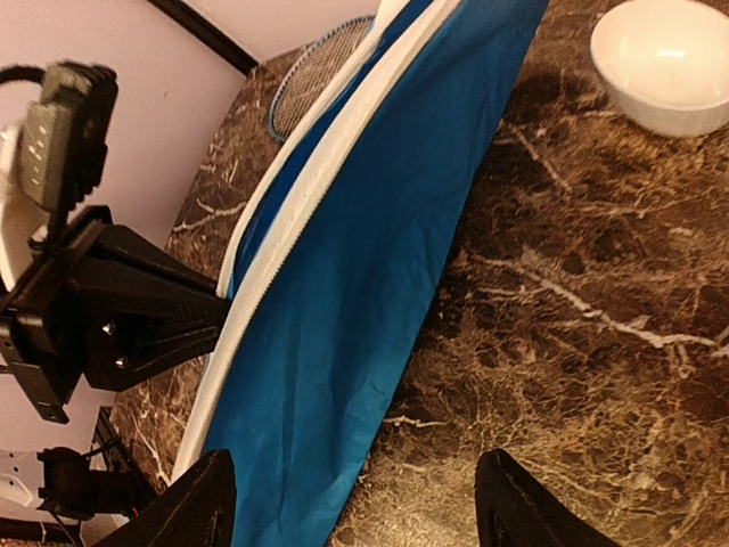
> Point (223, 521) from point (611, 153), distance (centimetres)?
My estimate is 31.1 centimetres.
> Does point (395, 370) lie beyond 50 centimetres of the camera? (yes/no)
no
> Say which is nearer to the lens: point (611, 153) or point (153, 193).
Point (611, 153) is nearer the lens.
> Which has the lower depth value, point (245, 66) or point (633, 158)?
Looks like point (633, 158).
